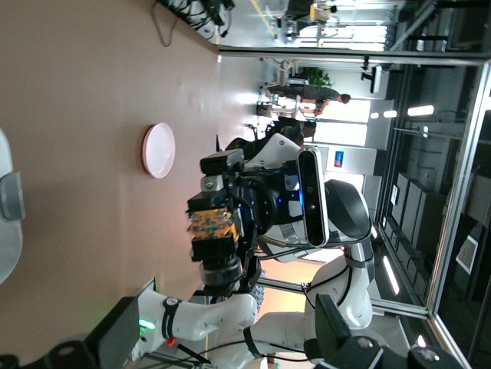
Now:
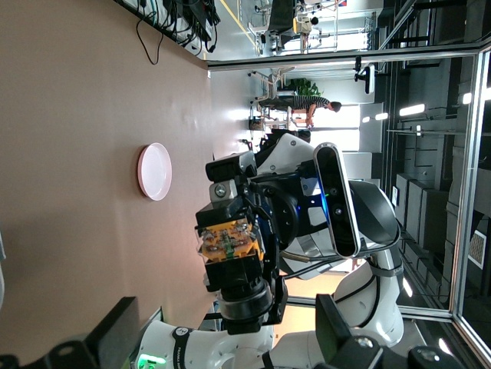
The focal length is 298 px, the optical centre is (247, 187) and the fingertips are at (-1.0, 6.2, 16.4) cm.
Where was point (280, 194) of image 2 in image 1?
[263, 187]
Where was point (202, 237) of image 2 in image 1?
[190, 219]
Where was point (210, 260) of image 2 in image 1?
[195, 237]
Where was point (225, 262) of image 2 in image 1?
[207, 240]
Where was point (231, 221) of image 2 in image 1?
[214, 209]
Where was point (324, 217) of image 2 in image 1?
[300, 210]
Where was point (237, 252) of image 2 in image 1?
[217, 233]
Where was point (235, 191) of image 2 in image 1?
[221, 184]
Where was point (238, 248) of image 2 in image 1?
[217, 230]
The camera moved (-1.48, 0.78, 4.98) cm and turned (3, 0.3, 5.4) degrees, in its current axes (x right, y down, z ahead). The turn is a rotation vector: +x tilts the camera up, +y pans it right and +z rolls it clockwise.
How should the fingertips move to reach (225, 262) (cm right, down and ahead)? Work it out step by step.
Same point in image 1: (207, 240)
Lens distortion: small
With the camera's turn undone = (207, 240) rotated by (-3, -0.3, -5.4) degrees = (211, 260)
Shift in x = 211 - 225 = -14 px
Pixels from centre = 211 - 247 = -36 px
Depth = (focal length * move right - pixels from centre * move ahead) / shift = (298 * (-1.48) - (-36) * 4.98) / (-14) = (-441.04 - (-179.28)) / (-14) = -261.76 / (-14) = 18.7 cm
Right of the camera = (x - centre x) * depth / focal length = (225 - 247) * 18.7 / 298 = -1.4 cm
Down from the camera = (y - centre y) * depth / focal length = (262 - 187) * 18.7 / 298 = 4.7 cm
From the fingertips = (right, down, depth) - fingertips = (-1.4, 4.7, 18.7) - (-1.0, 6.2, 16.4) = (-0.4, -1.5, 2.3) cm
Is that point where the fingertips would close? no
